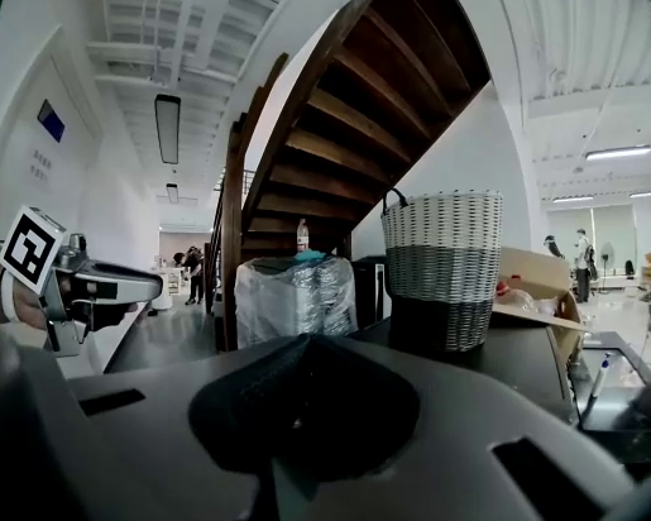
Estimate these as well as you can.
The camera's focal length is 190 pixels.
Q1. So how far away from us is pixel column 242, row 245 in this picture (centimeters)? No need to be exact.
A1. 168 centimeters

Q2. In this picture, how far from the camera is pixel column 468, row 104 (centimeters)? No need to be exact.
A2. 112 centimeters

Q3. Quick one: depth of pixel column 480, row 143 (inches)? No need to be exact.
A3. 45 inches

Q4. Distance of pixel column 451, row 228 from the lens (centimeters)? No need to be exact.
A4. 44 centimeters

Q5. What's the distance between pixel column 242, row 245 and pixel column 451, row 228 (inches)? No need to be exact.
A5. 65 inches

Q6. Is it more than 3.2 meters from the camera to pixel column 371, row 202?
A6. Nope

